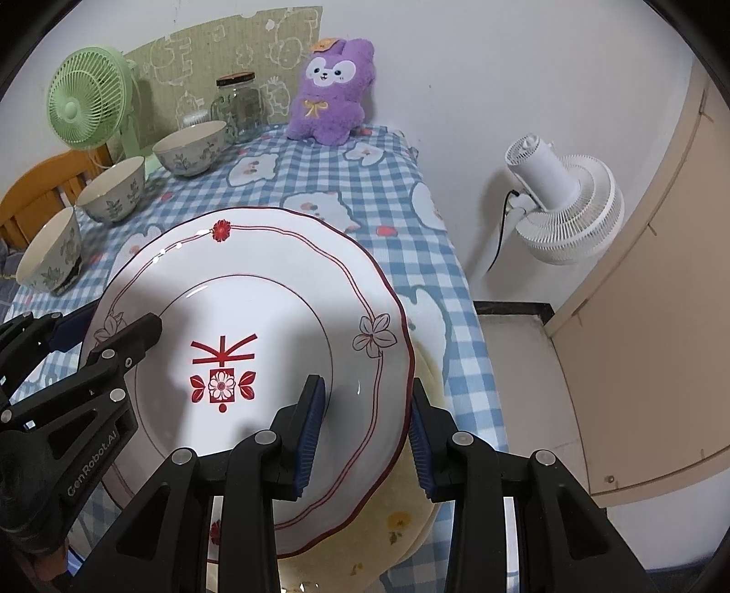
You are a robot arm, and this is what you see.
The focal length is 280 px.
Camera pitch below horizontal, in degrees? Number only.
52
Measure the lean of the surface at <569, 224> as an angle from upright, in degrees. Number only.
28
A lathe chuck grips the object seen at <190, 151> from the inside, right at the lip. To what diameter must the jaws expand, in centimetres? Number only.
12
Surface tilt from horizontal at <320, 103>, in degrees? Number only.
74
